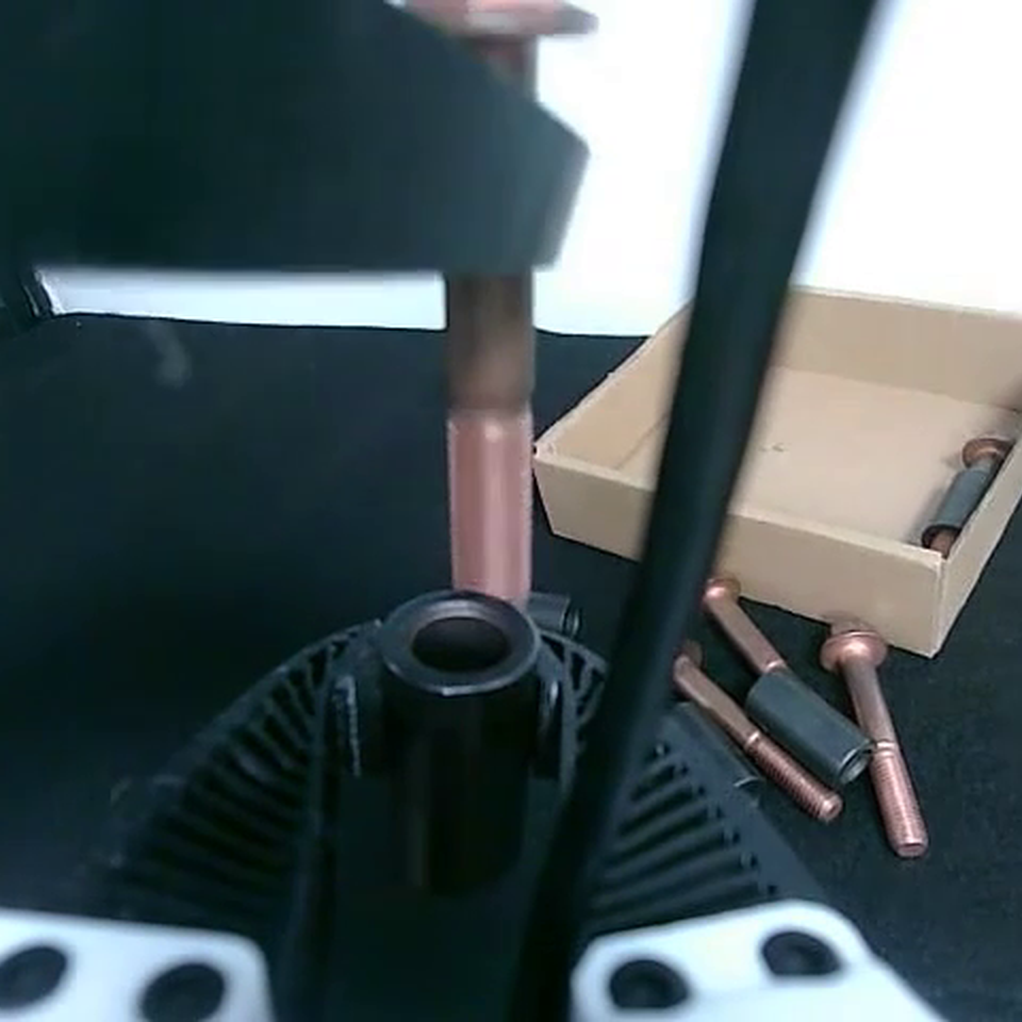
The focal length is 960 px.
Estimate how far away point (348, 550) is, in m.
0.380
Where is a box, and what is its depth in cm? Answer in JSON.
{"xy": [880, 384], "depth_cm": 40.4}
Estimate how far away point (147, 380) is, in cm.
55.5
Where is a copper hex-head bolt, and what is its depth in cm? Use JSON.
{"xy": [852, 650], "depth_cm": 28.7}
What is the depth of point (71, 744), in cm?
31.9
